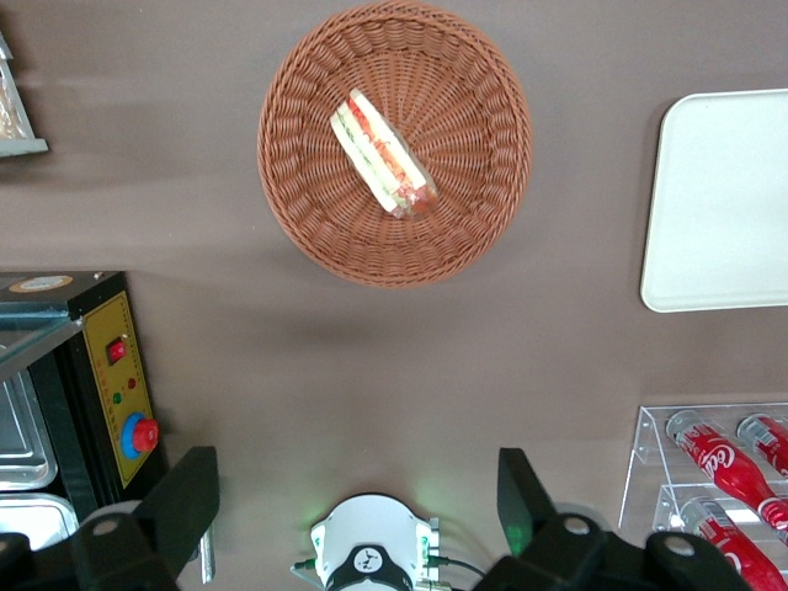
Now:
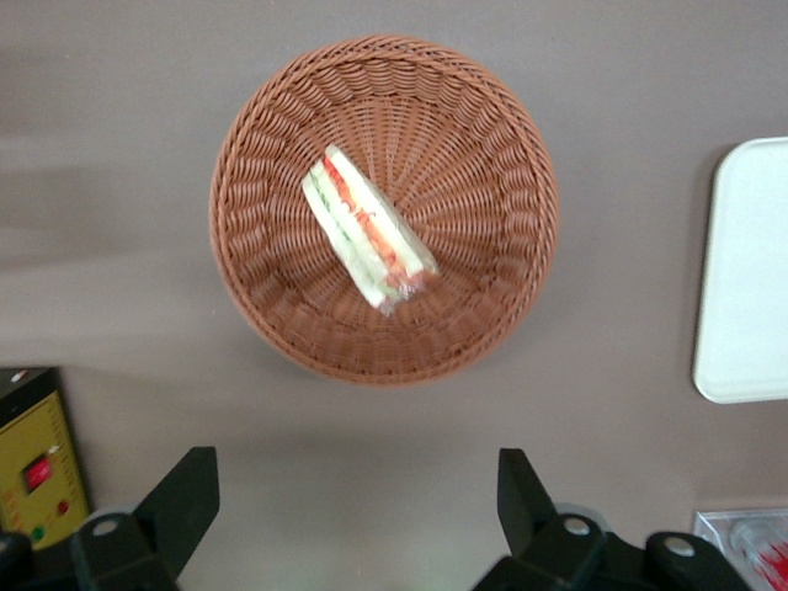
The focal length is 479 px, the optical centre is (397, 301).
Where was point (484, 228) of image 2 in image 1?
[474, 162]
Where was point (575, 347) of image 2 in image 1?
[546, 264]
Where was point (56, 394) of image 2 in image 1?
[124, 293]
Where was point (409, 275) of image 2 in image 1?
[415, 188]
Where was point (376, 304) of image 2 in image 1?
[389, 210]
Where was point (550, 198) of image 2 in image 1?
[526, 136]
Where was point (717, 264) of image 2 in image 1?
[661, 197]
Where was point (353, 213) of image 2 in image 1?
[373, 142]
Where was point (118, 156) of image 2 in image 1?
[180, 95]
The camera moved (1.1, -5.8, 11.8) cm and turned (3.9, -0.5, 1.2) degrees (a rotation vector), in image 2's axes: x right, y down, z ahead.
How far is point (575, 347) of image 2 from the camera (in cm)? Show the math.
Match in image 1: (546, 264)
Lens distortion: small
Without the rotation = (546, 264) rotated by (-3.9, 0.5, -1.2) degrees = (550, 293)
Parallax in y = 293 - 347 = -54 px
Pixels from centre = 293 - 301 = -8 px
Depth = (focal length * move down - pixels from centre * move ahead) / parallax = (479 * (-5.8) - (-8) * 11.8) / (-54) = (-2778.2 - (-94.4)) / (-54) = -2683.8 / (-54) = 49.7 cm
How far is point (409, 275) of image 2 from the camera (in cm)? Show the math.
Match in image 1: (415, 188)
Lens distortion: small
Without the rotation = (415, 188) rotated by (-3.9, 0.5, -1.2) degrees = (417, 222)
Parallax in y = 222 - 275 = -53 px
Pixels from centre = 222 - 301 = -79 px
Depth = (focal length * move down - pixels from centre * move ahead) / parallax = (479 * (-5.8) - (-79) * 11.8) / (-53) = (-2778.2 - (-932.2)) / (-53) = -1846 / (-53) = 34.8 cm
